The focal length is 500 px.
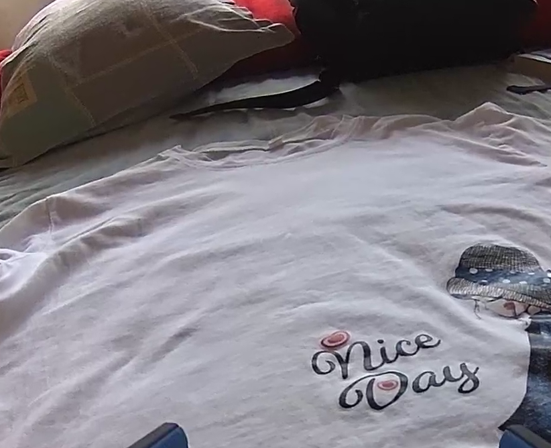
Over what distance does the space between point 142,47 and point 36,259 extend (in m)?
0.41

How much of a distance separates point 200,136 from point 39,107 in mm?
271

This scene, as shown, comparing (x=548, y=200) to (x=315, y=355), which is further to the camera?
(x=548, y=200)

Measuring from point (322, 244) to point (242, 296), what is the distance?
6.5 cm

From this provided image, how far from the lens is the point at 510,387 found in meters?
0.20

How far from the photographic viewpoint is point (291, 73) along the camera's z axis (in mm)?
747

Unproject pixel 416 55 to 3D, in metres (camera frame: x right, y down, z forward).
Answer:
(0.189, -0.244, 0.662)

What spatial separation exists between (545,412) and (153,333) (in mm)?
204

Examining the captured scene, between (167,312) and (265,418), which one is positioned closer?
(265,418)

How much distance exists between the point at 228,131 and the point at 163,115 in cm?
15.7

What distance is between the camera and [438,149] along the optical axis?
16.95 inches

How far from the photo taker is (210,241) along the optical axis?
0.34 meters

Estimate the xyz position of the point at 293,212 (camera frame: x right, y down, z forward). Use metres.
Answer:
(0.012, -0.008, 0.358)

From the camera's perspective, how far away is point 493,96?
0.57 metres

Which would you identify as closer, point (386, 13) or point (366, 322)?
point (366, 322)

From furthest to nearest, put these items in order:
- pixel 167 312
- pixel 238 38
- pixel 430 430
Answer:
pixel 238 38 → pixel 167 312 → pixel 430 430

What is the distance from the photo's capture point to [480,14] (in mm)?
622

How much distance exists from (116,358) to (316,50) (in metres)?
0.58

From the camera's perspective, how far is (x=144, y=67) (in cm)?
66.1

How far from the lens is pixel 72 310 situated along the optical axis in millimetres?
301

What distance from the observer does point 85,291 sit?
31.8 centimetres

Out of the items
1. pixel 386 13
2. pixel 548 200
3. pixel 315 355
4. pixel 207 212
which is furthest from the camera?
pixel 386 13

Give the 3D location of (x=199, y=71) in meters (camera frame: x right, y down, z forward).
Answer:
(-0.109, -0.215, 0.678)
